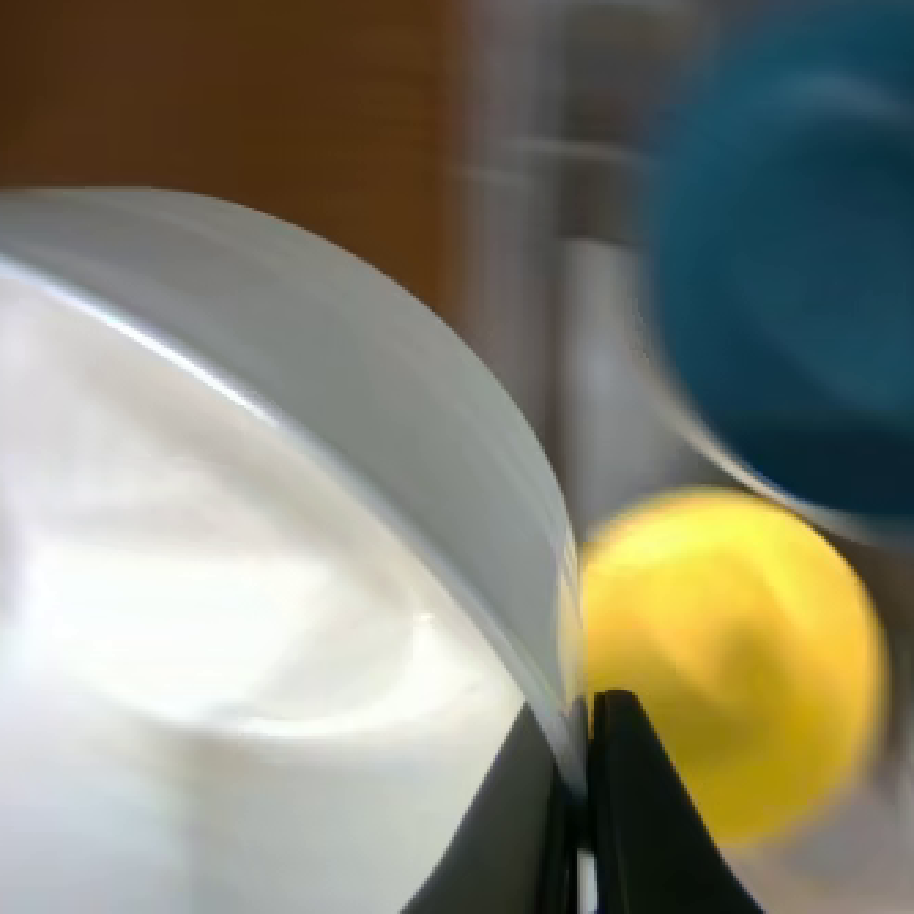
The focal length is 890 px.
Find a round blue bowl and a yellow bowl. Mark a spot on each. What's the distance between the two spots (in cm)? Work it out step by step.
Round blue bowl: pixel (901, 242), depth: about 36.2 cm
Yellow bowl: pixel (732, 625), depth: about 34.5 cm
Gap in the image plane: about 16.8 cm
Depth gap = 36.2 - 34.5 = 1.7 cm
Straight-line distance = sqrt(gap in the image plane^2 + depth gap^2) = sqrt(16.8^2 + 1.7^2) = 16.9 cm
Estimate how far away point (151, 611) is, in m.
0.140
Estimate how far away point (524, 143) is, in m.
0.382
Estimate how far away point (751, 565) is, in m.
0.341
